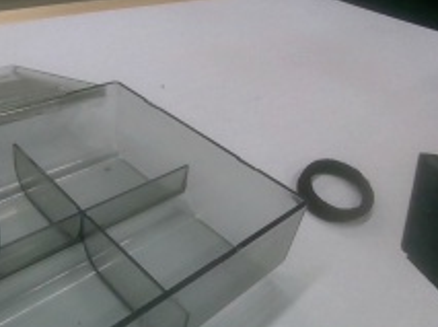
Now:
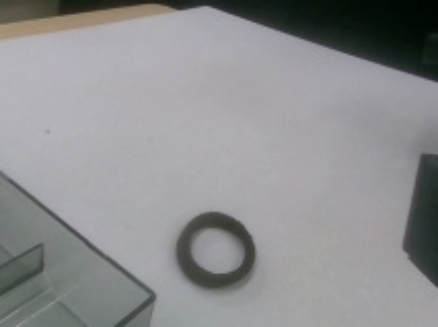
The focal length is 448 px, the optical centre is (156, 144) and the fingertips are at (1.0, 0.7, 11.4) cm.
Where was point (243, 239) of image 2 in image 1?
[359, 185]
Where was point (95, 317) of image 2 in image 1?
[236, 228]
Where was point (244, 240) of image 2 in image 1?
[360, 185]
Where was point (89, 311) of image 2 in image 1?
[229, 224]
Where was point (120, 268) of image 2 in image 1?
[271, 178]
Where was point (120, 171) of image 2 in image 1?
[235, 121]
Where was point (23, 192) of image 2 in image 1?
[169, 115]
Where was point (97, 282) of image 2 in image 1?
[243, 195]
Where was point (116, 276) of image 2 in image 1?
[266, 185]
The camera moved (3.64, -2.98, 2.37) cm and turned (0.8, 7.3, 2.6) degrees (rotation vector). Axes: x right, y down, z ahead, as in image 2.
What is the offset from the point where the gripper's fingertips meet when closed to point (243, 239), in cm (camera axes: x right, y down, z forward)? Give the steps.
Same point in image 1: (359, 185)
Lens distortion: small
Without the rotation = (359, 185) rotated by (-0.8, -7.3, -2.6) degrees = (296, 182)
Disparity in y = 182 − 239 = -57 px
Pixels from centre = 182 − 144 = 38 px
Depth = (focal length × move down − pixels from centre × move ahead) / disparity = (448 × (-2.98) − 38 × 2.37) / (-57) = (-1335.04 − 90.06) / (-57) = -1425.1 / (-57) = 25.0 cm
Right of the camera = (x − centre x) × depth / focal length = (243 − 156) × 25.0 / 448 = 4.9 cm
Down from the camera = (y − centre y) × depth / focal length = (239 − 144) × 25.0 / 448 = 5.3 cm
Offset = (right, down, depth) − fingertips = (4.9, 5.3, 25.0) − (1.0, 0.7, 11.4) = (3.9, 4.6, 13.6) cm
Would the fingertips close on that exact spot? no
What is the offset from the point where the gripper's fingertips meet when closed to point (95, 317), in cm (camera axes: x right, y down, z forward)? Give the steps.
Same point in image 1: (236, 228)
Lens distortion: small
Without the rotation = (236, 228) rotated by (-0.8, -7.3, -2.6) degrees = (182, 231)
Disparity in x = 182 − 95 = 87 px
Pixels from centre = 182 − 156 = 26 px
Depth = (focal length × move right − pixels from centre × move ahead) / disparity = (448 × 3.64 − 26 × 2.37) / 87 = (1630.72 − 61.62) / 87 = 1569.1 / 87 = 18.0 cm
Right of the camera = (x − centre x) × depth / focal length = (95 − 156) × 18.0 / 448 = -2.5 cm
Down from the camera = (y − centre y) × depth / focal length = (317 − 144) × 18.0 / 448 = 7.0 cm
Offset = (right, down, depth) − fingertips = (-2.5, 7.0, 18.0) − (1.0, 0.7, 11.4) = (-3.5, 6.3, 6.6) cm
Would the fingertips close on that exact spot? no
